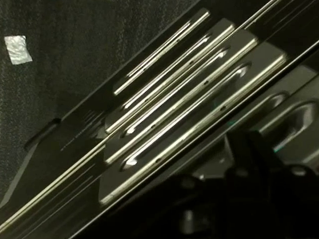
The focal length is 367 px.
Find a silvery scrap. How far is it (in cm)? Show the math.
Location: (18, 50)
Edge pixels: (14, 36), (22, 64)
Span in pixels = sqrt((22 - 14)**2 + (64 - 36)**2) = 29 px
True span ~ 7.1 cm
Distance from the camera = focal length * true span / span in pixels = 367 * 7.1 / 29 = 89.9 cm
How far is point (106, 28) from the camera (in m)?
0.95
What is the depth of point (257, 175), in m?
0.13
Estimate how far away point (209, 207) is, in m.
0.12
